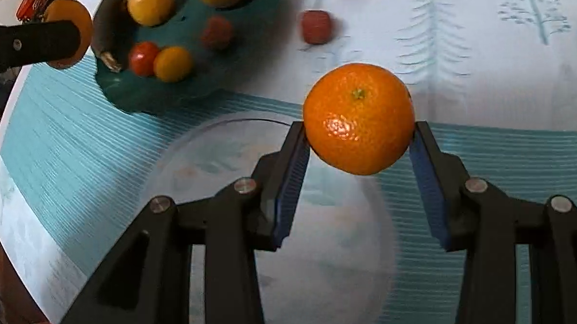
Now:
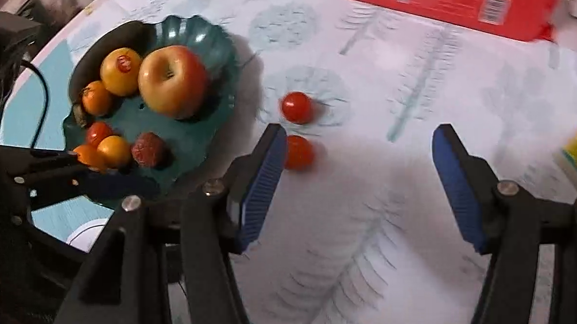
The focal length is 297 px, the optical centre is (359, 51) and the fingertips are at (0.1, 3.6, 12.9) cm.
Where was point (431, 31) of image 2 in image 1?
out of view
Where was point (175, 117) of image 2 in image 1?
[232, 2]
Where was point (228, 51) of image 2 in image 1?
out of view
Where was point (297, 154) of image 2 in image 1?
out of view
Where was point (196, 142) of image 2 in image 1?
[260, 15]
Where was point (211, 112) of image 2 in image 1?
out of view
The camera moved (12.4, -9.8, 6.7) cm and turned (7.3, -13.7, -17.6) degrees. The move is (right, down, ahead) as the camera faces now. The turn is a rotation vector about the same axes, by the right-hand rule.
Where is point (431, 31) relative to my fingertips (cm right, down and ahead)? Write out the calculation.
Match in image 1: out of view, so can't triangulate
Estimated depth ≈ 31.9 cm
Right of the camera ≈ 7.9 cm
Down from the camera ≈ -2.2 cm
From the fingertips = (right, down, depth) - fingertips = (7.9, -2.2, 31.9) - (0.1, 3.6, 12.9) = (7.8, -5.8, 19.0) cm
Between the fingers? no
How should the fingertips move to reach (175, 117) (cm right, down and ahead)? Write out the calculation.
Match in image 1: (232, 2)
Lens distortion: too large to triangulate
Estimated depth ≈ 22.2 cm
Right of the camera ≈ -16.3 cm
Down from the camera ≈ 5.8 cm
From the fingertips = (right, down, depth) - fingertips = (-16.3, 5.8, 22.2) - (0.1, 3.6, 12.9) = (-16.4, 2.2, 9.3) cm
Between the fingers? no
